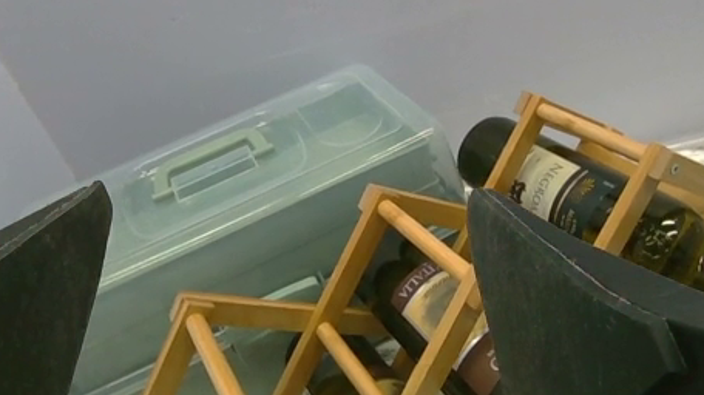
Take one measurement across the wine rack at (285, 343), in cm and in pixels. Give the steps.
Real span: about 20.0 cm
Edges: (160, 355), (474, 327)
Span in the image = sqrt((474 - 160)^2 + (355 - 327)^2) = 315 px
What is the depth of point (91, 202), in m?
0.138
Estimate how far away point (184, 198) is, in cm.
55.6
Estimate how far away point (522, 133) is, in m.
0.471
